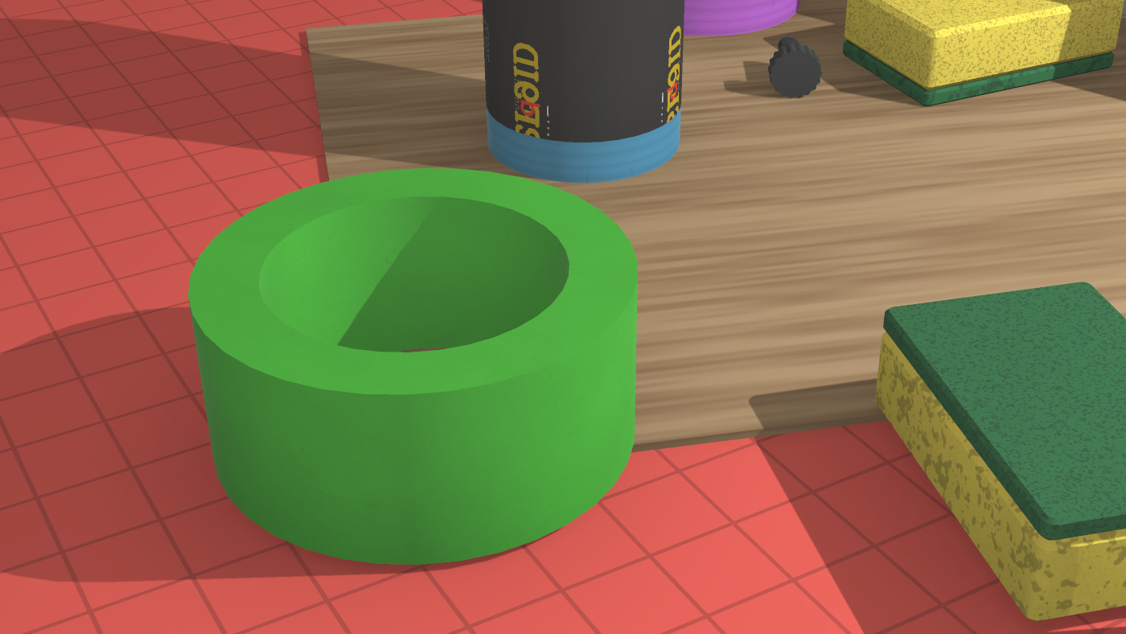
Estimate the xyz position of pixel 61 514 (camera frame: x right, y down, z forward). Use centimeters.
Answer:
(-12.3, 4.9, 39.1)

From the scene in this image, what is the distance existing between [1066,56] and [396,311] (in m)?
0.300

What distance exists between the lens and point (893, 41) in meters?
0.592

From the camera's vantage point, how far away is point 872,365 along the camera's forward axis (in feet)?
1.442

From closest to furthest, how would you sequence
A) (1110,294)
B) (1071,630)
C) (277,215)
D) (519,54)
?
(1071,630) → (277,215) → (1110,294) → (519,54)

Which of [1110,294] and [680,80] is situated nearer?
[1110,294]

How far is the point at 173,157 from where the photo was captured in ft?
1.837

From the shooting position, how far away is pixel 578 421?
0.370 m

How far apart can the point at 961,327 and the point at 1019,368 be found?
2.1cm

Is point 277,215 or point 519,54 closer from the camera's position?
point 277,215

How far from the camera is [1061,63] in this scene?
602 mm

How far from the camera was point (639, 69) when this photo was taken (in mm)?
519

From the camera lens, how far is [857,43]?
614 millimetres

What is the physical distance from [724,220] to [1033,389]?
15.5cm

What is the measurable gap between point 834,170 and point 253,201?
0.643 ft

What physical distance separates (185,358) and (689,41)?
0.904 ft

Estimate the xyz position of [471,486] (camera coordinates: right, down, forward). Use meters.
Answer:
(-0.021, 0.038, 0.361)

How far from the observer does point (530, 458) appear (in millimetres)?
364

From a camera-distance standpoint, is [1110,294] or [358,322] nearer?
[358,322]

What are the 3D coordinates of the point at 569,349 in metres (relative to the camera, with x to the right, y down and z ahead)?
(0.002, 0.007, 0.360)

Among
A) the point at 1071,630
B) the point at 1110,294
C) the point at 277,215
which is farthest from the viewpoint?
the point at 1110,294

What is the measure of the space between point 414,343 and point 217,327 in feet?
0.288

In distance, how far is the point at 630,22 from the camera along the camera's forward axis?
1.669ft
